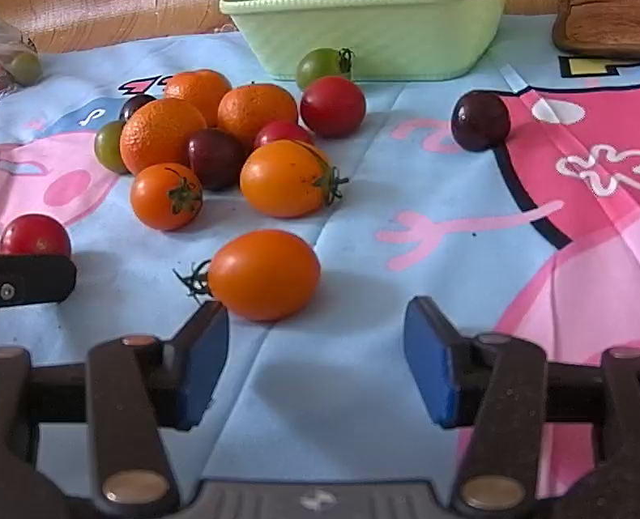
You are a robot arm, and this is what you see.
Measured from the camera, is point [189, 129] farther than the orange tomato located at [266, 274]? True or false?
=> True
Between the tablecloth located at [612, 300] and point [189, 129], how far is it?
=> 185 millimetres
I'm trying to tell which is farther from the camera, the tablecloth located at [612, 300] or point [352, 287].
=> Point [352, 287]
